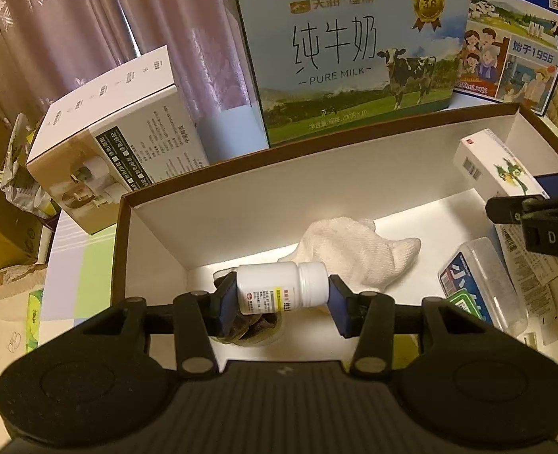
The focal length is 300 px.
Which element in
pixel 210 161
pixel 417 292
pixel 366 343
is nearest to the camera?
pixel 366 343

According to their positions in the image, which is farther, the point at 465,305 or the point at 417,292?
the point at 417,292

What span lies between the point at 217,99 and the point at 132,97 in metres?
1.130

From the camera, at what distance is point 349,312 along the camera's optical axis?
109 mm

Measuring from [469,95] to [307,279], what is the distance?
0.433 m

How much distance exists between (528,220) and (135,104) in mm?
306

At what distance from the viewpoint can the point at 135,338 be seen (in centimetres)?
7.1

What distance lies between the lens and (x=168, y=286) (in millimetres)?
224

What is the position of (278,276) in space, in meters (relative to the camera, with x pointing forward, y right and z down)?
(0.146, -0.001, 0.025)

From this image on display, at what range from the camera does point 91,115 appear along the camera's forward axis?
23.3 cm

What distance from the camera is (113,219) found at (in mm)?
319

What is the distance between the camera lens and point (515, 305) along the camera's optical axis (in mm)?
159

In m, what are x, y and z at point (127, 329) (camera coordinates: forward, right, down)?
(0.074, -0.044, 0.030)

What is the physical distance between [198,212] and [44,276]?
68.3cm

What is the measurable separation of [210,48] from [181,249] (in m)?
1.121

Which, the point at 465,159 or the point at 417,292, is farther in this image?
the point at 417,292

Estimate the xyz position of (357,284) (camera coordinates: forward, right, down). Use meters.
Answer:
(0.218, 0.060, 0.045)

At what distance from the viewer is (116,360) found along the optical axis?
0.058m

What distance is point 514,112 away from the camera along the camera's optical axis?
0.189 meters

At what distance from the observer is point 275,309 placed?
0.476 feet

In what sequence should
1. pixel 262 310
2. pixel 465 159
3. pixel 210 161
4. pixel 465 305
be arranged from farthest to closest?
pixel 210 161 → pixel 465 159 → pixel 465 305 → pixel 262 310

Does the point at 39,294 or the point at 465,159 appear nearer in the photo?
the point at 465,159

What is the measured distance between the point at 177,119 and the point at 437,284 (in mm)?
284
